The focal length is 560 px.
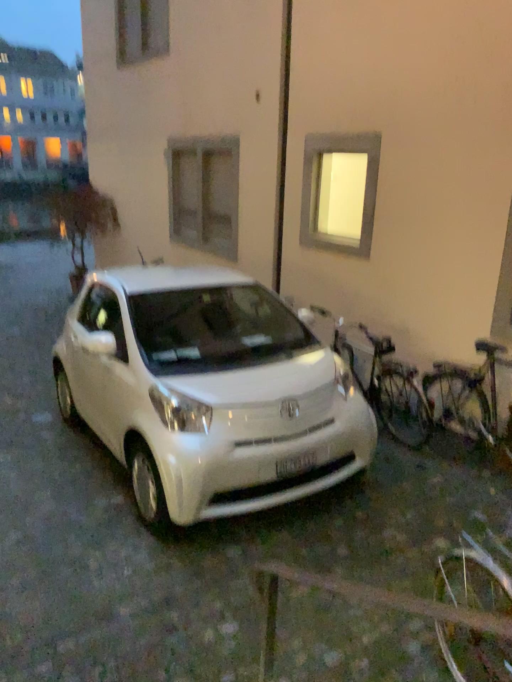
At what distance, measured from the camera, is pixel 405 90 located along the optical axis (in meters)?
4.77

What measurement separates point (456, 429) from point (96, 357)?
9.54 ft

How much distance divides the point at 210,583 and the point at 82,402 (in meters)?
1.92

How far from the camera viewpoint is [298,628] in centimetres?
281

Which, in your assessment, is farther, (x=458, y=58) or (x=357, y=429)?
(x=458, y=58)

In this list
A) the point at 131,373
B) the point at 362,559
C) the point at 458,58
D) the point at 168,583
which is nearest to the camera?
the point at 168,583

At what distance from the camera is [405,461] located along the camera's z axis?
4.50 m

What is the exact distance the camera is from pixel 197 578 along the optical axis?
3.14m

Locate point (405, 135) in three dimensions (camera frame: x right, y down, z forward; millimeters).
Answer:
(1304, -1715, 4898)

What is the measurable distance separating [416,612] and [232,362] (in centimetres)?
193

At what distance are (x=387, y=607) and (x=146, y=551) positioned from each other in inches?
56.0

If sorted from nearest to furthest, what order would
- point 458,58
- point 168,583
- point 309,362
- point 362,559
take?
point 168,583 < point 362,559 < point 309,362 < point 458,58

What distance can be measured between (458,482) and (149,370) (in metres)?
2.40

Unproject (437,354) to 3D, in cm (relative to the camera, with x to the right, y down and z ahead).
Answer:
(157, 18, 487)

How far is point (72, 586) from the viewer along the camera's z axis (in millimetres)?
3039

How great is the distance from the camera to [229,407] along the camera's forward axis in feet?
11.3

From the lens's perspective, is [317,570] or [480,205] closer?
[317,570]

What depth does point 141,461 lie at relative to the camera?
11.8ft

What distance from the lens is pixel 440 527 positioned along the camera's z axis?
145 inches

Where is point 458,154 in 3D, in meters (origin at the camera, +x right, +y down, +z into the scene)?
(1.61, -1.42, 4.48)

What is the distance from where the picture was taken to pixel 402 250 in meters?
4.98

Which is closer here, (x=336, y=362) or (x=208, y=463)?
(x=208, y=463)

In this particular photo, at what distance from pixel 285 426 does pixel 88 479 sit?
1644mm
